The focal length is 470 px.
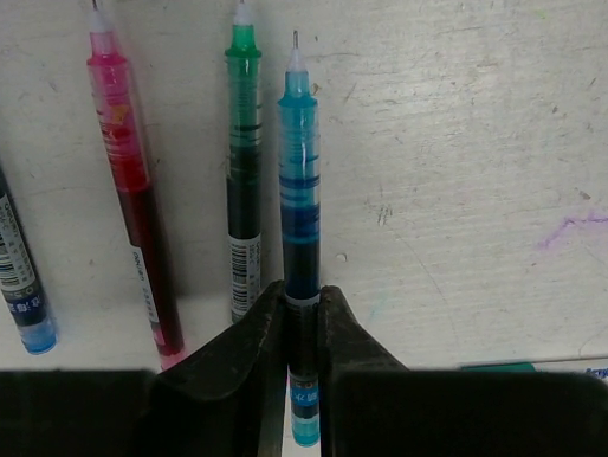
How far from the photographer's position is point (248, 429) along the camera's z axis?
2.87 inches

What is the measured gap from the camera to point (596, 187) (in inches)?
5.70

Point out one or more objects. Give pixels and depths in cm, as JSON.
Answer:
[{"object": "green pen", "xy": [241, 156], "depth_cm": 12.4}, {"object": "red pen", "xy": [131, 192], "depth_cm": 12.8}, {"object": "table", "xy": [523, 97], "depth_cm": 12.8}, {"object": "light-blue pen", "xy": [299, 169], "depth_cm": 10.7}]

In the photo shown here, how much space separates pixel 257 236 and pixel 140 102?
4.8 centimetres

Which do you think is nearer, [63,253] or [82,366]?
[63,253]

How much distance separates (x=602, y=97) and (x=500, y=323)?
0.287 ft

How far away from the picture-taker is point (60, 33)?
0.114m

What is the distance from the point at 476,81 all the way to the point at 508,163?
0.095 ft

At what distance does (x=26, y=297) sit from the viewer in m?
0.145

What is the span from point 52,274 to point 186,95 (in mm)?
75

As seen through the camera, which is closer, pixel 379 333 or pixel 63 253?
pixel 63 253

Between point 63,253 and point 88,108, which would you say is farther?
point 63,253

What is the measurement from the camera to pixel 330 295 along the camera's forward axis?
0.429ft

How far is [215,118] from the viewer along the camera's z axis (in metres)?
0.127

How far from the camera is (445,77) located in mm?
124

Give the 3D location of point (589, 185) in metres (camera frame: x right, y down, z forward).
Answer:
(0.091, -0.014, 0.144)

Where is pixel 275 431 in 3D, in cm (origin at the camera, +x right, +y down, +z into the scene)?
(-0.7, 4.7, 10.7)

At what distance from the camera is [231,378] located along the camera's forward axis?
76 mm
